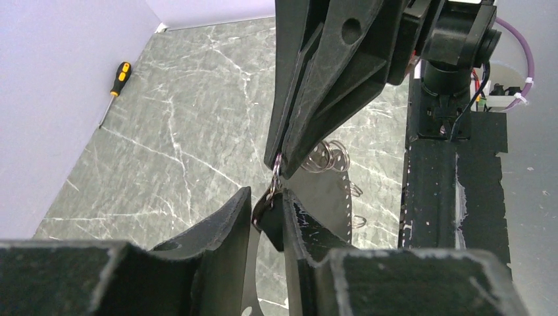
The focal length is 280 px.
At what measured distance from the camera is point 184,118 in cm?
61.6

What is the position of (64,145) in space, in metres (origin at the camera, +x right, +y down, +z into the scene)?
(-0.488, -0.032, 0.642)

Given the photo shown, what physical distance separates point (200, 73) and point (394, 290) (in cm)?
70.5

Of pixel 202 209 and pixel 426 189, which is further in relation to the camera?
pixel 202 209

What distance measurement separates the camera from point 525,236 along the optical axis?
0.331 m

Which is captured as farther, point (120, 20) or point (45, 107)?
point (120, 20)

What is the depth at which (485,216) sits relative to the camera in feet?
1.155

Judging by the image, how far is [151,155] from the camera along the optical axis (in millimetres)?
594

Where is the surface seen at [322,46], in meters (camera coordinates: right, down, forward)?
(0.018, -0.046, 0.115)

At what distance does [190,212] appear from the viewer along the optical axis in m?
0.497

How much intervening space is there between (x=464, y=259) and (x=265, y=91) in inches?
22.29

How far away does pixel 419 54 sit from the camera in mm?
151

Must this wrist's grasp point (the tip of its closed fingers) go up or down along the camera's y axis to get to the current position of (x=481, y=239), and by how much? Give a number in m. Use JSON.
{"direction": "down", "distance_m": 0.080}

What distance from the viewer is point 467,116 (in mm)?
412

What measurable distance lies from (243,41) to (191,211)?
0.420 m

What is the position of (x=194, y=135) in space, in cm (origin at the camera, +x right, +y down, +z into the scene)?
(-17.2, -5.0, 58.3)

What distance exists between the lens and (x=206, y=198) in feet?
1.641

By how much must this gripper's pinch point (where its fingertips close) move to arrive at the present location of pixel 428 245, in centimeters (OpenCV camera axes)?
(19.8, 9.1, 21.0)

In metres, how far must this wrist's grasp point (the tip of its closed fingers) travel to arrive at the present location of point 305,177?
0.037

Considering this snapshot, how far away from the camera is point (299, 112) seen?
13.3 cm

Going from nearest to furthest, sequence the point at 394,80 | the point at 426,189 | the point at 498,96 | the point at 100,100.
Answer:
1. the point at 394,80
2. the point at 426,189
3. the point at 498,96
4. the point at 100,100

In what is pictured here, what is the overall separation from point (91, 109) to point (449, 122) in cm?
76.4

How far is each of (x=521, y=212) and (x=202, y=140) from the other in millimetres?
511

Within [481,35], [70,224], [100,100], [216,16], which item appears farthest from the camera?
[216,16]

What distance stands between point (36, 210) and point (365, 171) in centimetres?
67.6

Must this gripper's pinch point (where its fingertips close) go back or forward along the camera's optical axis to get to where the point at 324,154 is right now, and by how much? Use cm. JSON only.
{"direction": "forward", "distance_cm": 3.3}

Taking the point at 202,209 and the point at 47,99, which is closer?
the point at 202,209
